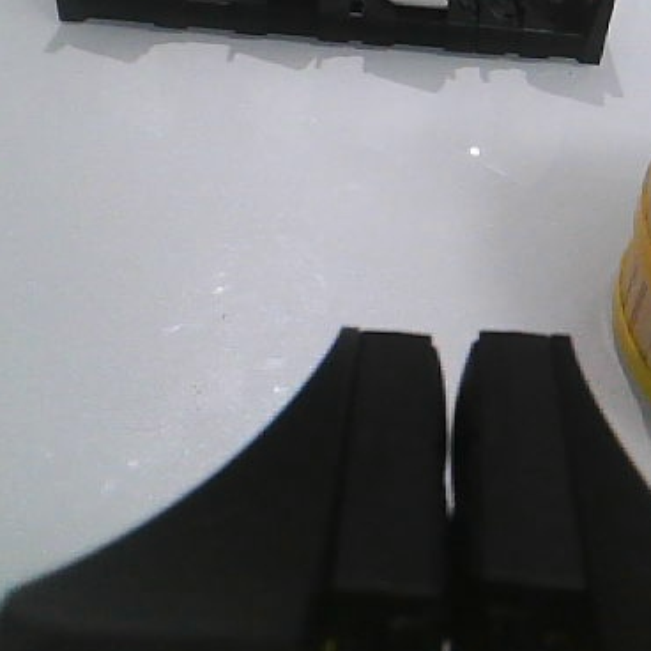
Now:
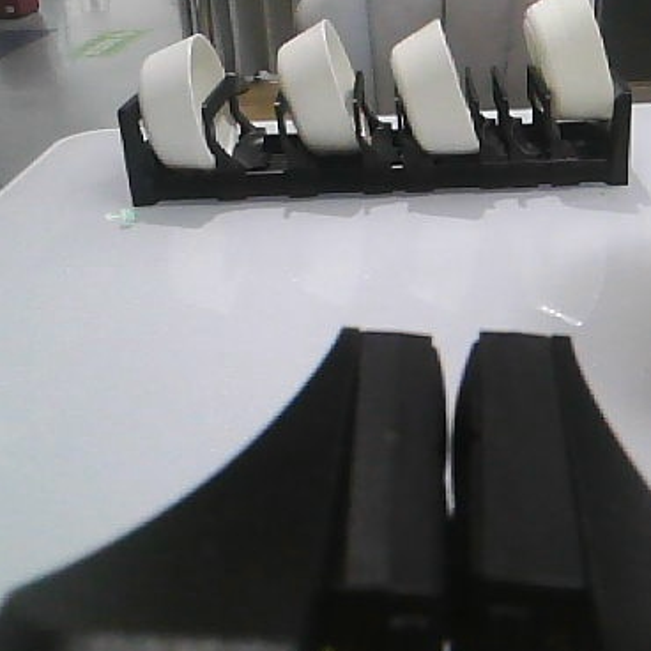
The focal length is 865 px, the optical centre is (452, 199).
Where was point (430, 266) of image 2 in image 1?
[379, 151]
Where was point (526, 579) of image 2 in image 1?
on the gripper
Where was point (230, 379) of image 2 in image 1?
[157, 281]
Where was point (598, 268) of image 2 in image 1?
[552, 177]
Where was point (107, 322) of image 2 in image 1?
[26, 186]
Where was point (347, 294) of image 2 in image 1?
[288, 180]
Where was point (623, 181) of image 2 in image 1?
[595, 59]
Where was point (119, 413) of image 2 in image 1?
[37, 311]
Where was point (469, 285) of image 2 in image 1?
[416, 184]
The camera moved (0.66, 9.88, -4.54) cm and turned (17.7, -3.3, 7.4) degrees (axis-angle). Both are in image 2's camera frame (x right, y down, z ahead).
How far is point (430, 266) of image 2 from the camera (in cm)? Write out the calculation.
In image 1: (379, 151)
Lens distortion: small
With the camera's turn undone = (379, 151) rotated by (-17.7, 3.3, -7.4) degrees = (440, 429)
Parallax in y = 429 − 266 = 163 px
Pixels from centre = 429 − 199 = 230 px
Depth = (focal length × move down − pixels from centre × move ahead) / parallax = (865 × 9.88 − 230 × (-4.54)) / 163 = (8546.2 − (-1044.2)) / 163 = 9590.4 / 163 = 58.8 cm
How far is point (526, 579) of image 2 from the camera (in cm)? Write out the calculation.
In image 1: it moves with the camera, so can't triangulate
Estimated depth ≈ 7.3 cm
